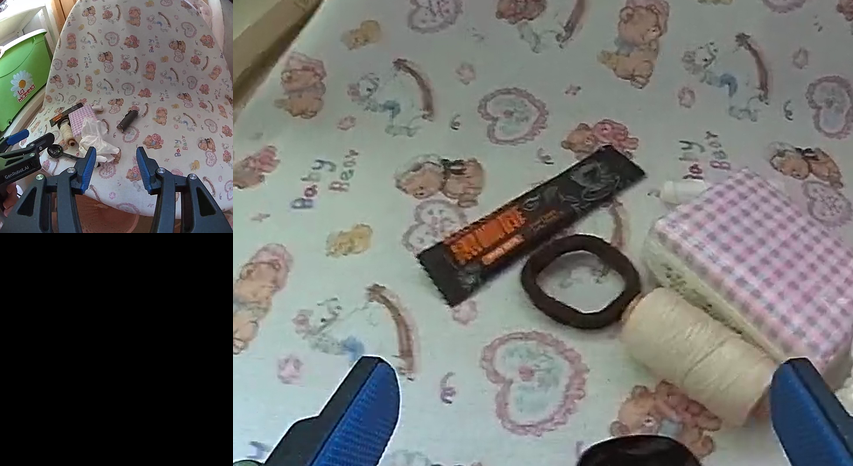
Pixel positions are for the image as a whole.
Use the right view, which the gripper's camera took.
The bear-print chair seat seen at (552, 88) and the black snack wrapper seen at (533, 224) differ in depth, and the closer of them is the black snack wrapper.
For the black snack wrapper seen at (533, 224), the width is 2.0 cm.
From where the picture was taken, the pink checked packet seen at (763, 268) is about 16.0 cm away.
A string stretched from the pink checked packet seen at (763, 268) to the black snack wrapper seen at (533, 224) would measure 8.4 cm.
